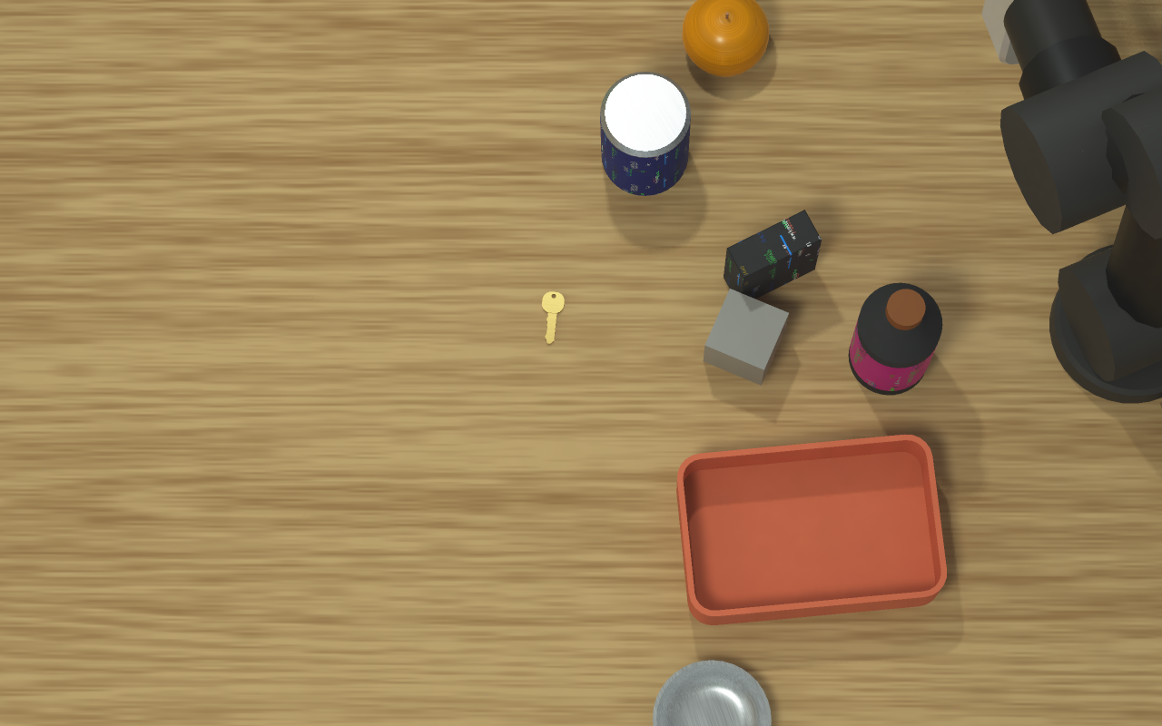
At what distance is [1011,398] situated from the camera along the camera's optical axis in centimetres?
227.3

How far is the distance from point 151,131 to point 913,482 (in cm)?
71.4

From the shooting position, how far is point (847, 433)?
7.442 feet

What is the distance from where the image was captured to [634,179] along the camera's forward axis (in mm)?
2279

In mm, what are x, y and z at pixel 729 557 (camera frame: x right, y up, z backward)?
(122, -159, -2241)

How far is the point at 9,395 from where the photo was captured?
2289 mm

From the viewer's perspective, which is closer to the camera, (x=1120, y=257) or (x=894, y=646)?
(x=1120, y=257)

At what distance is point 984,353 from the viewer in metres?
2.283

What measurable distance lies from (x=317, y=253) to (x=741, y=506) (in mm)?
418

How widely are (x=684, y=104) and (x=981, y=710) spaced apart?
54.6 cm

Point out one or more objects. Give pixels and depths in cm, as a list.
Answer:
- box (773, 256): 221.7 cm
- can (645, 132): 222.1 cm

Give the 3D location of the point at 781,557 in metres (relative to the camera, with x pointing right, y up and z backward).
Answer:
(0.164, -0.159, -2.240)

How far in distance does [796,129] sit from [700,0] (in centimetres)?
13.8

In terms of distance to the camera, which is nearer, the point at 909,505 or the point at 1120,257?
the point at 1120,257

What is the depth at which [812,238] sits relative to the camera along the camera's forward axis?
7.285 feet

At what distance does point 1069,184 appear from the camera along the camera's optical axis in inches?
76.23

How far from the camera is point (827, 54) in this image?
2.352 m
